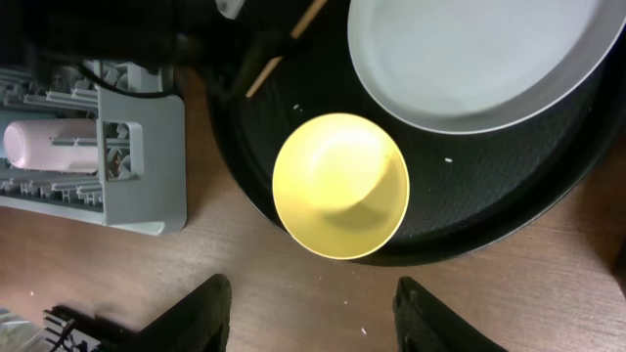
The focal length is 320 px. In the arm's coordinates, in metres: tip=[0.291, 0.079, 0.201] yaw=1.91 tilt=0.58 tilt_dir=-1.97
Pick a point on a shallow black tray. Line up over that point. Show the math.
Shallow black tray: pixel (515, 167)
Spot straight below the gripper: (408, 208)
Offset right in the image ≈ 0.077 m
Offset up in the image ≈ 0.034 m
Image right, in the arm's axes = (cos(yaw), sin(yaw)) = (cos(1.91), sin(1.91)) = (-0.333, 0.943)
Image up, in the arm's axes = (-sin(yaw), cos(yaw)) = (-0.943, -0.333)
Move = offset right × image right + offset up × image up = 0.077 × (-0.333, 0.943) + 0.034 × (-0.943, -0.333) = (-0.058, 0.061) m
Target = tip + move = (0.291, 0.079) + (-0.058, 0.061) = (0.233, 0.140) m
Length of the move = √((-0.058)² + 0.061²) = 0.084 m
Lined up to begin with (within 0.02 m)? 0.084 ≥ 0.02, so no
